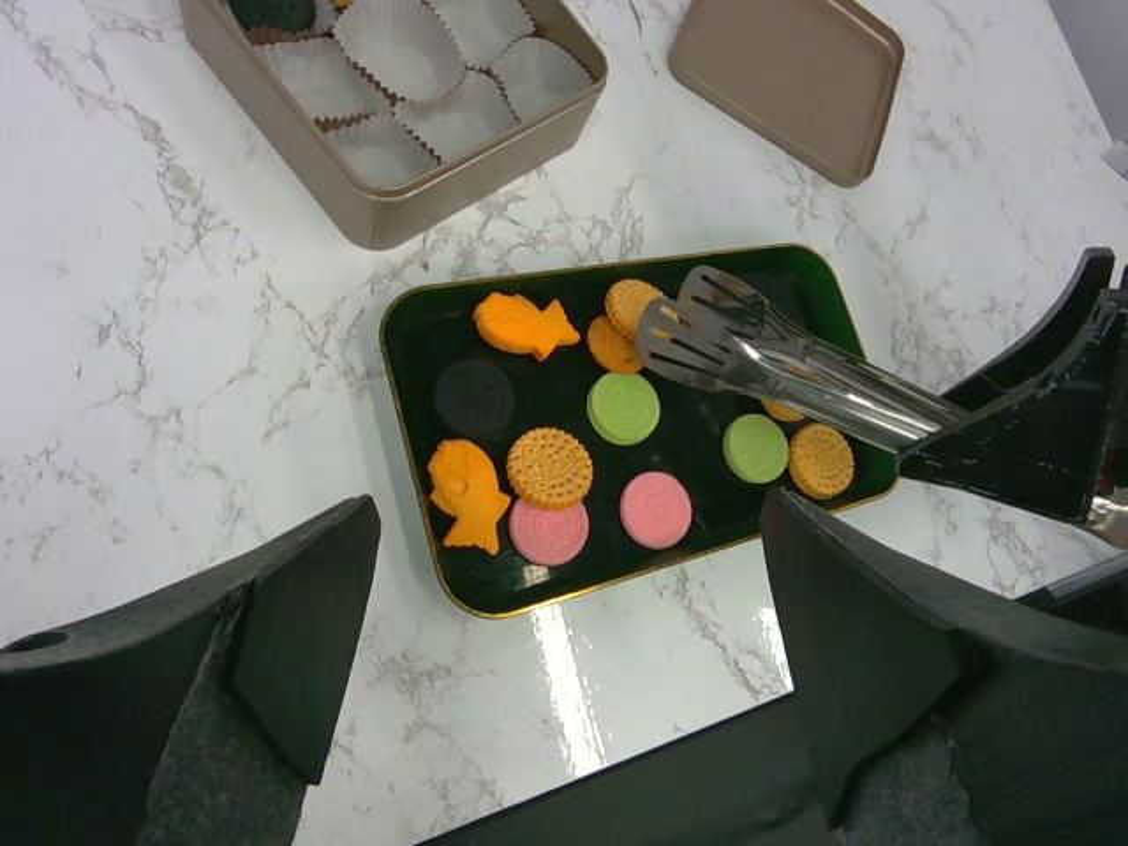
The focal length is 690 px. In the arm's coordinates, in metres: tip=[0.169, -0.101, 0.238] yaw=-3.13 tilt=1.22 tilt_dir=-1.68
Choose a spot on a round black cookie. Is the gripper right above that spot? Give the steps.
Round black cookie: pixel (471, 388)
Where the gripper would land: (427, 592)
Error right in the image ≈ 0.014 m
Error up in the image ≈ 0.108 m
Image right, in the arm's axes = (cos(yaw), sin(yaw)) = (cos(-3.13), sin(-3.13)) = (-1.000, -0.012)
Image up, in the arm's axes = (-sin(yaw), cos(yaw)) = (0.012, -1.000)
Move = error right * image right + error up * image up = 0.014 * (-1.000, -0.012) + 0.108 * (0.012, -1.000) = (-0.013, -0.108) m
New position = tip + move = (0.169, -0.101) + (-0.013, -0.108) = (0.156, -0.209) m
Length of the move = sqrt((-0.013)^2 + (-0.108)^2) = 0.109 m
Lined up (within 0.02 m)? 0.109 >= 0.02, so no
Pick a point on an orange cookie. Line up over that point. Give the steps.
Orange cookie: pixel (550, 471)
Where the gripper would land: (427, 592)
Error right in the image ≈ 0.060 m
Error up in the image ≈ 0.064 m
Image right, in the arm's axes = (cos(yaw), sin(yaw)) = (cos(-3.13), sin(-3.13)) = (-1.000, -0.012)
Image up, in the arm's axes = (-sin(yaw), cos(yaw)) = (0.012, -1.000)
Move = error right * image right + error up * image up = 0.060 * (-1.000, -0.012) + 0.064 * (0.012, -1.000) = (-0.059, -0.065) m
New position = tip + move = (0.169, -0.101) + (-0.059, -0.065) = (0.110, -0.166) m
Length of the move = sqrt((-0.059)^2 + (-0.065)^2) = 0.088 m
Already lined up (within 0.02 m)? 0.088 >= 0.02, so no
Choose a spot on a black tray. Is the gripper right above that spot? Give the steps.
Black tray: pixel (429, 333)
Where the gripper would land: (427, 592)
Error right in the image ≈ -0.009 m
Error up in the image ≈ 0.141 m
Image right, in the arm's axes = (cos(yaw), sin(yaw)) = (cos(-3.13), sin(-3.13)) = (-1.000, -0.012)
Image up, in the arm's axes = (-sin(yaw), cos(yaw)) = (0.012, -1.000)
Move = error right * image right + error up * image up = -0.009 * (-1.000, -0.012) + 0.141 * (0.012, -1.000) = (0.011, -0.141) m
New position = tip + move = (0.169, -0.101) + (0.011, -0.141) = (0.180, -0.242) m
Length of the move = sqrt(0.011^2 + (-0.141)^2) = 0.141 m
Lined up (within 0.02 m)? 0.141 >= 0.02, so no
